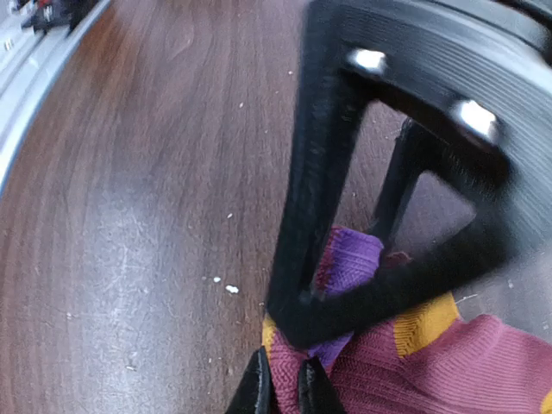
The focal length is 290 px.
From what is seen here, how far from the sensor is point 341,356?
0.332 feet

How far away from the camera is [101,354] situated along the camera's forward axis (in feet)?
0.29

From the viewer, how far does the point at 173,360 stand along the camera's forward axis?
93mm

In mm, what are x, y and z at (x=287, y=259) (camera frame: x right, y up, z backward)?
(2, -12, -66)

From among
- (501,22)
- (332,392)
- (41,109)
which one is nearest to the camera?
(501,22)

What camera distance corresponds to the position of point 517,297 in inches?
5.12

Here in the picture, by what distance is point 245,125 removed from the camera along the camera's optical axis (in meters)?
0.15

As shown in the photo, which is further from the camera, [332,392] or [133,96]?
[133,96]

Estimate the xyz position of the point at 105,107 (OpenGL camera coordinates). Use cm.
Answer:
(-10.2, 5.7, -14.3)

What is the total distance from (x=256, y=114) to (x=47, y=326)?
0.15 meters

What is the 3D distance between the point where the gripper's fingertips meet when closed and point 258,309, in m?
0.02

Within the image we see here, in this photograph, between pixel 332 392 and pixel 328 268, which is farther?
pixel 328 268

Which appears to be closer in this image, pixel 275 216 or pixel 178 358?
pixel 178 358

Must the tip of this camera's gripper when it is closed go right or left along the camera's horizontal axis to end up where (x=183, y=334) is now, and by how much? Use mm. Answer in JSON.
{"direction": "left", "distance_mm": 38}

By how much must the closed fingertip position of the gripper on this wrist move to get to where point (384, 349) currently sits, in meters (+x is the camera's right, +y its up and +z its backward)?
(0.039, -0.002, -0.009)

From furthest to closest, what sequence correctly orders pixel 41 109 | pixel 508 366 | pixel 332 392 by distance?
pixel 41 109 > pixel 508 366 > pixel 332 392

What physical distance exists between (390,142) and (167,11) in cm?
21.5

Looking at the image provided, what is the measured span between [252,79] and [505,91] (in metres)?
0.16

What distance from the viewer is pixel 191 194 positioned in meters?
0.13

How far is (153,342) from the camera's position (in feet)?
0.31

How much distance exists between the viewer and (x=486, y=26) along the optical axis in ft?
0.10

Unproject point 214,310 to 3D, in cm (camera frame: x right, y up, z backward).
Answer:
(-2.5, -4.0, -10.5)

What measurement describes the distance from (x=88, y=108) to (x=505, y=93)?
18.7cm

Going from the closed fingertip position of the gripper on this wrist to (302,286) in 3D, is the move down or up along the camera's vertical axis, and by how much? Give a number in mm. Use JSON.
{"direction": "up", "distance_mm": 36}

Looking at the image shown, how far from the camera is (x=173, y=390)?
0.289ft

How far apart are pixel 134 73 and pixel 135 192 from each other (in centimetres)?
9.2

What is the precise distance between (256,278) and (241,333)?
2.3cm
